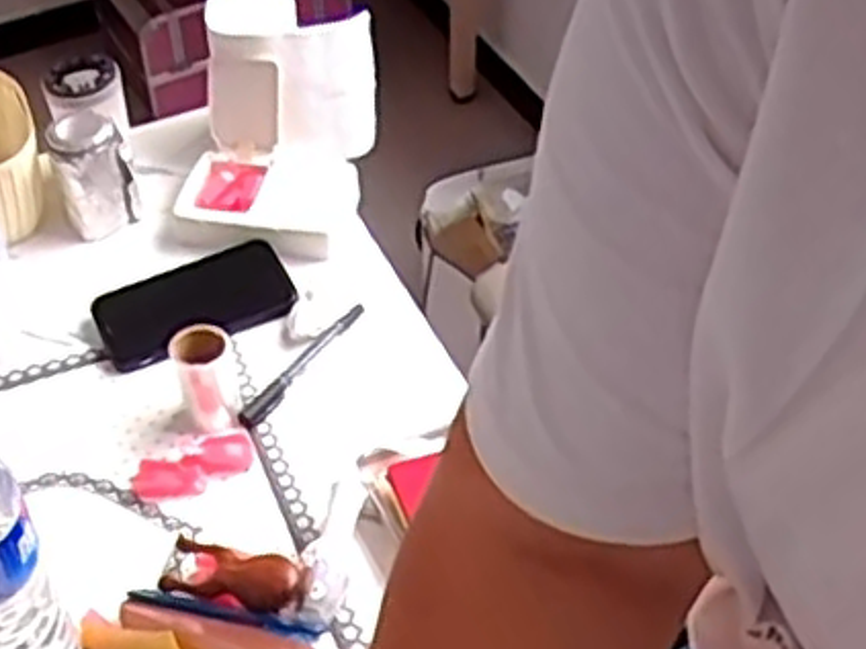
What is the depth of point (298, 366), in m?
0.849
